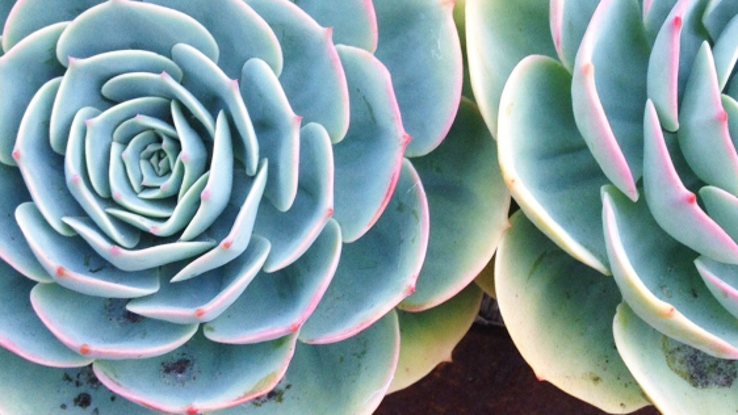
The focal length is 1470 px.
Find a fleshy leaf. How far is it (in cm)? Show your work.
Pixel: (461, 210)
Edges: (439, 304), (477, 108)
Span in the image = √((477 - 439)² + (304 - 108)²) = 200 px
Real span ≈ 5.5 cm
Depth = focal length · real span / span in the image = 1470 · 5.5 / 200 = 40.4 cm
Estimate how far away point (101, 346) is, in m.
0.377
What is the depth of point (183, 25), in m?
0.382
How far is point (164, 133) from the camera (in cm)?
38.6
